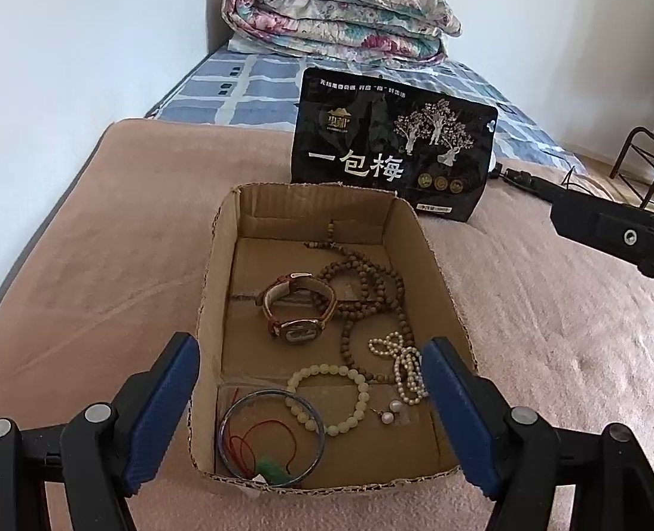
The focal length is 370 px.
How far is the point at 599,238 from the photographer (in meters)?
0.11

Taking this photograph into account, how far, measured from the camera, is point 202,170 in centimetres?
45.0

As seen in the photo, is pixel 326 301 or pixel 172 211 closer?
pixel 326 301

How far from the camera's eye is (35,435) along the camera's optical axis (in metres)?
0.06

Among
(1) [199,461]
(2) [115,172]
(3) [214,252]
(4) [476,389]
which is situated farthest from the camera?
(2) [115,172]

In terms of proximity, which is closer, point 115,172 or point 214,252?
point 214,252

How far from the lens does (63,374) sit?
0.743ft

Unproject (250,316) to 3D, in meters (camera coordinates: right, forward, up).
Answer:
(-0.063, 0.299, -0.043)

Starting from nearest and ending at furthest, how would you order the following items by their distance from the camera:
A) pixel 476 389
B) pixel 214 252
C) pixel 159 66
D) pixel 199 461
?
pixel 476 389, pixel 199 461, pixel 214 252, pixel 159 66

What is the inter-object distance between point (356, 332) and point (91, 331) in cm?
22.4

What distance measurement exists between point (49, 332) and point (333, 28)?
42.52 inches

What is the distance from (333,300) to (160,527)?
0.704 feet

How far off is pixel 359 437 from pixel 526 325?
0.22 meters

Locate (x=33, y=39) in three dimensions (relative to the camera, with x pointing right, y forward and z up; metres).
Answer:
(-0.307, 0.238, 0.234)

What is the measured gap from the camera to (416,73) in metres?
1.07

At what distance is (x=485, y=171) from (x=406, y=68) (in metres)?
0.84

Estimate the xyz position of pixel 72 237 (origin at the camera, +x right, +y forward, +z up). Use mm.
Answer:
(-272, 325, 26)

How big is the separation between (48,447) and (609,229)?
0.18 m

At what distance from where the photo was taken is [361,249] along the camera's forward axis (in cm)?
37.8

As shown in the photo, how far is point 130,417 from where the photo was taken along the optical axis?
72 mm

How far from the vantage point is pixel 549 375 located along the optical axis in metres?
0.30

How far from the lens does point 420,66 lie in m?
1.07
